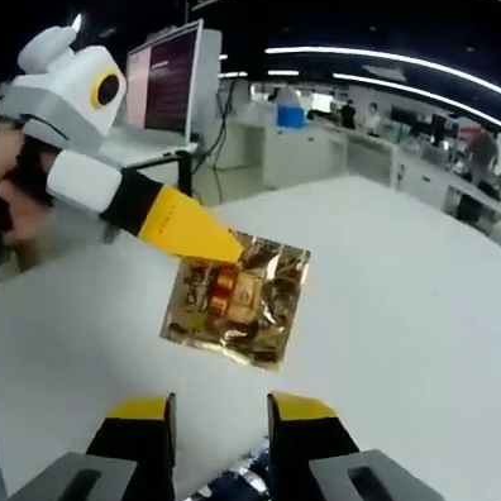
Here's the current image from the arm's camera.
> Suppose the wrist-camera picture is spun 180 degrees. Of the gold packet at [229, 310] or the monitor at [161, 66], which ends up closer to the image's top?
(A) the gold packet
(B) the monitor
(A) the gold packet
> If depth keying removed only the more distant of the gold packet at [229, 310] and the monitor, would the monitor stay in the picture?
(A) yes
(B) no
(B) no
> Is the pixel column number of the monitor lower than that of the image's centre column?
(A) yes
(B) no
(A) yes
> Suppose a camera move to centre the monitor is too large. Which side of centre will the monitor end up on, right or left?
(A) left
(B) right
(B) right
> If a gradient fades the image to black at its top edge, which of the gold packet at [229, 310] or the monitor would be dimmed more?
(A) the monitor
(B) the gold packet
(A) the monitor
